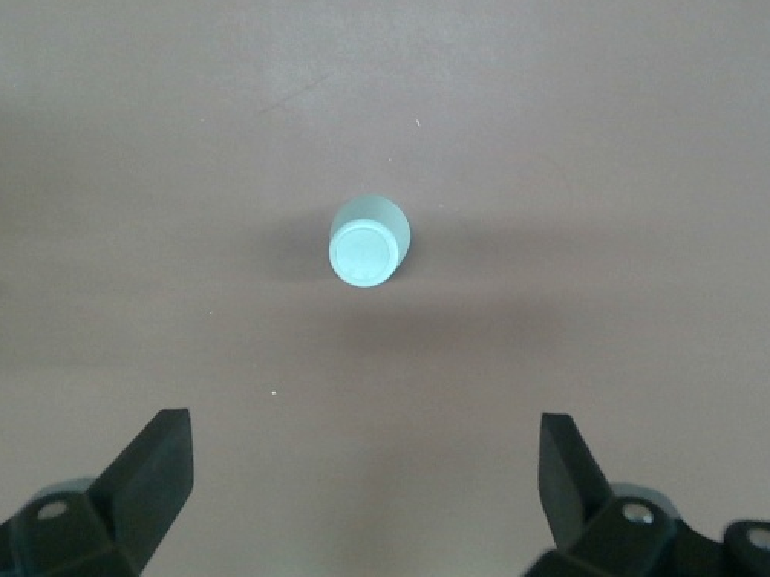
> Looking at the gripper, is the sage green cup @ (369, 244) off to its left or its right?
left
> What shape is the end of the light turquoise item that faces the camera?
Round, like a disc
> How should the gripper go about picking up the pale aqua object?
Close the jaws gently around its sides so it doesn't tip over or get squeezed too hard.
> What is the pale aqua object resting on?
A plain greyish-brown surface
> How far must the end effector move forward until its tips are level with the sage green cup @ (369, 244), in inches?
12.3
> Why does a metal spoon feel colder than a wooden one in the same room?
Metal conducts heat away from your hand faster than wood does.
